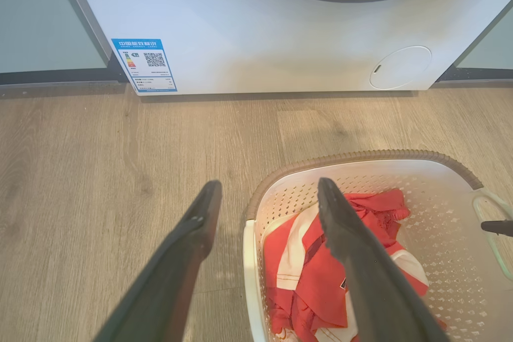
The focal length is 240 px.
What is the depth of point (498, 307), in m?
0.255
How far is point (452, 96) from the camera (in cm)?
57.8
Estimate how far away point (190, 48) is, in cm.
35.4
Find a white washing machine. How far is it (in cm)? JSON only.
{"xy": [282, 33], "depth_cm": 35.0}
